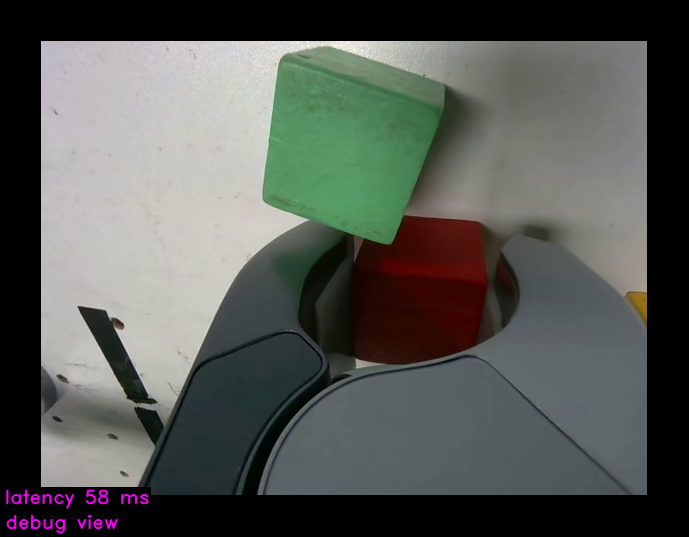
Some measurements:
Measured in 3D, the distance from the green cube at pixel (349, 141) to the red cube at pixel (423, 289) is 0.047 m.
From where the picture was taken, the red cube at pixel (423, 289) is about 0.109 m away.
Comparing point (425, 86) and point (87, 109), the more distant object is point (87, 109).
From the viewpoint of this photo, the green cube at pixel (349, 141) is 0.089 m away.
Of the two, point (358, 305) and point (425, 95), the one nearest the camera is point (425, 95).
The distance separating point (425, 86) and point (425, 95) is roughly 0.012 m.
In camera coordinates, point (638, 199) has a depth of 0.118 m.
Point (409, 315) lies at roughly 0.114 m from the camera.
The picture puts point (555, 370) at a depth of 0.061 m.
